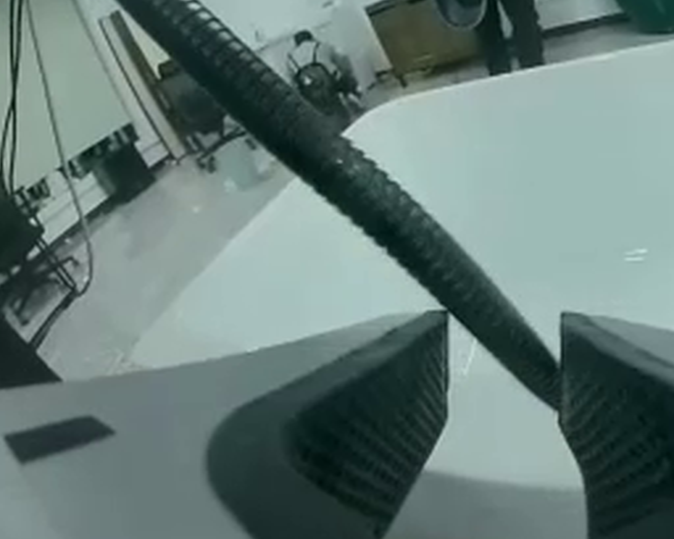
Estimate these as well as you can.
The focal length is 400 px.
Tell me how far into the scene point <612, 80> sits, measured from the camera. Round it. 51cm
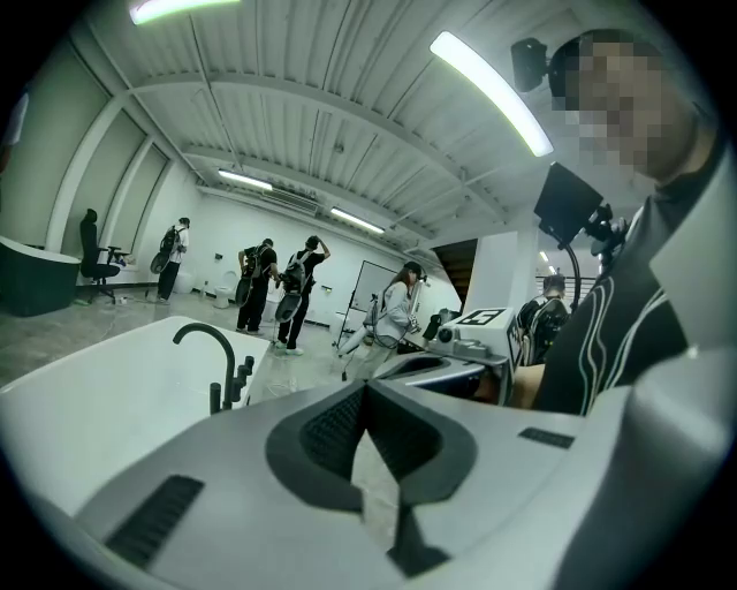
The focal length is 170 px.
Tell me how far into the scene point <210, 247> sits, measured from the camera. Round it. 332cm
